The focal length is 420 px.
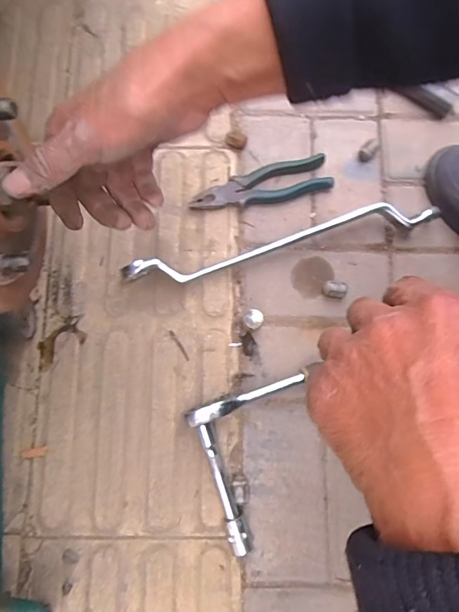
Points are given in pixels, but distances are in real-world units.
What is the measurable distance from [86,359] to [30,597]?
10.59 inches

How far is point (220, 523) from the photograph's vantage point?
0.48 metres

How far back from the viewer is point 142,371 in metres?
0.53

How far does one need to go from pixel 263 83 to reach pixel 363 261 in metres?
0.36

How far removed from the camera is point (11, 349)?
532 mm

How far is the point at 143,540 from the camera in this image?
1.596 feet

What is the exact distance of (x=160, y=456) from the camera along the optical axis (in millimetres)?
505

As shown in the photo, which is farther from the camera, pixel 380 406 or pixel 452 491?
pixel 380 406

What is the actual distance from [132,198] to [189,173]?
0.29 meters

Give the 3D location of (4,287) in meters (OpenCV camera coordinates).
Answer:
(-0.155, -0.012, 0.290)

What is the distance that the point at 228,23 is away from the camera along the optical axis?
21.5cm

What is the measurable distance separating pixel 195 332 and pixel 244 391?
3.73 inches

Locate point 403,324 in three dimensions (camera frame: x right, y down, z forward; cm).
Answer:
(7.2, 0.8, 17.4)

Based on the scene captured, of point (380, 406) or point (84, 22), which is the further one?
point (84, 22)

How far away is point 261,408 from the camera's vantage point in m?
0.51

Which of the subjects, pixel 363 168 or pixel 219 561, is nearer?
pixel 219 561

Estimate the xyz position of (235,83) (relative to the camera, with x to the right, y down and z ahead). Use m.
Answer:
(0.003, -0.126, 0.238)

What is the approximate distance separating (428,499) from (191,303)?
0.44 metres

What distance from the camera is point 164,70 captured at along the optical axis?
0.726 feet

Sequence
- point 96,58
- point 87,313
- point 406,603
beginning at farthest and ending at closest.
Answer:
point 96,58
point 87,313
point 406,603

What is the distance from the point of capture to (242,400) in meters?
0.48

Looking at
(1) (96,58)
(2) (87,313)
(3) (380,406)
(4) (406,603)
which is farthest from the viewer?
(1) (96,58)

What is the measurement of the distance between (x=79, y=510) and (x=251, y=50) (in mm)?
497
